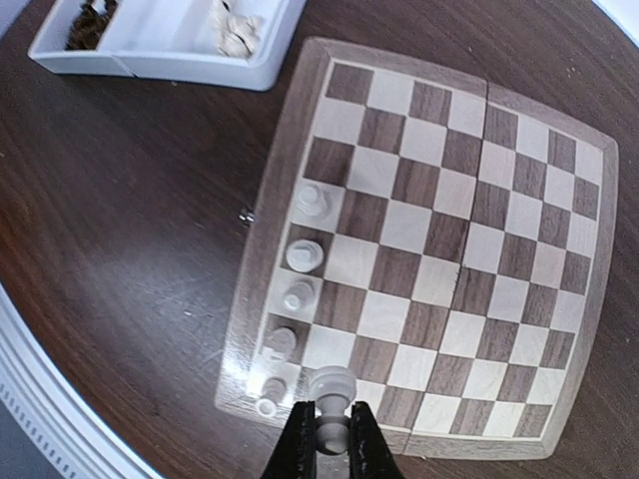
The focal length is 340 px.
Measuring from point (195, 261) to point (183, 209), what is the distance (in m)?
0.043

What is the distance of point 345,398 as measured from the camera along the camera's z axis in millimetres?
92

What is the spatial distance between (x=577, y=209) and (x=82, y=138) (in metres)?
0.439

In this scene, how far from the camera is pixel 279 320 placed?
219 mm

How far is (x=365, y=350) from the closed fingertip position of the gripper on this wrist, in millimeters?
128

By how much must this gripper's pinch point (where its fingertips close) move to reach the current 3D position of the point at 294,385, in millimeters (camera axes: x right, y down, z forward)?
(-22, 47, 124)

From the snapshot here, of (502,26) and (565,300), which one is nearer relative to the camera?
(565,300)

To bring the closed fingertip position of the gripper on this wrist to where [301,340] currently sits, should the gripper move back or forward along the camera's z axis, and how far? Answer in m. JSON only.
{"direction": "forward", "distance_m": 0.125}

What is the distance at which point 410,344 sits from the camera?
0.214 meters

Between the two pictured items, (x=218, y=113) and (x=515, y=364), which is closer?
(x=515, y=364)

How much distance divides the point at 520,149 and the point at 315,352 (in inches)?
8.24

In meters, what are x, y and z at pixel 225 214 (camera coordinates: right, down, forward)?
(-0.075, -0.017, 0.248)

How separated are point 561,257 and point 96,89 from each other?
17.26 inches

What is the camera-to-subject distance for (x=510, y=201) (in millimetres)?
218

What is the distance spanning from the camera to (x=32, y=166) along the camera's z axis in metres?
0.258

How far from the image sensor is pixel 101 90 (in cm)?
25.9

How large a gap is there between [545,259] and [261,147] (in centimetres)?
23.2

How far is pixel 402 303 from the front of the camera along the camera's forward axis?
0.216 meters

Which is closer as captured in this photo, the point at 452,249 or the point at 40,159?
the point at 452,249

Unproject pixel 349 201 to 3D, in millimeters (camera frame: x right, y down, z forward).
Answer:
(17, -23, 221)

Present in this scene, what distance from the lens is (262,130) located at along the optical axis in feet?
0.824

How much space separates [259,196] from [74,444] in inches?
12.85

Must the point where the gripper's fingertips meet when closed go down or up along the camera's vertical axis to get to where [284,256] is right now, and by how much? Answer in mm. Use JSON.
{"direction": "up", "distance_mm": 41}

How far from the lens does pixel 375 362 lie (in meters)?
0.215

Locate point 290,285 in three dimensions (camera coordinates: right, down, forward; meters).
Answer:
(-0.022, 0.032, 0.220)
